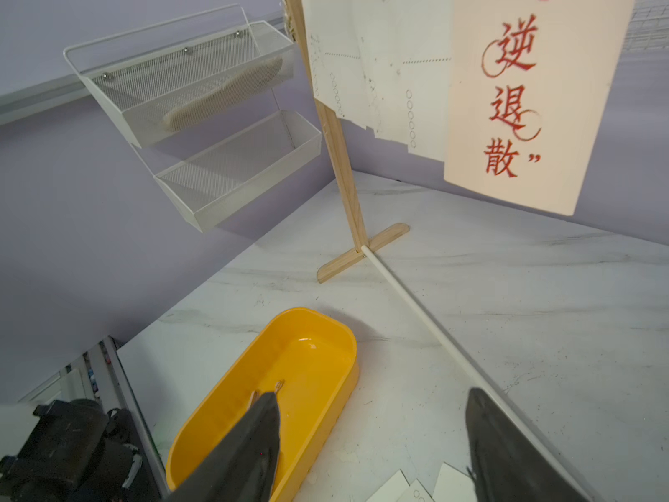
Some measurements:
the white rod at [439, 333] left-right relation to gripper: right
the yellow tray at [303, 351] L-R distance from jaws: left by 11.3 cm
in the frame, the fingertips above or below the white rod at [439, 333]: below
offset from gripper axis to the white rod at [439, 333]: right by 10.5 cm, then down by 21.9 cm
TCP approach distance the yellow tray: 28.2 cm
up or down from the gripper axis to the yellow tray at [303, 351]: down
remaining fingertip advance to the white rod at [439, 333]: 27.0 cm
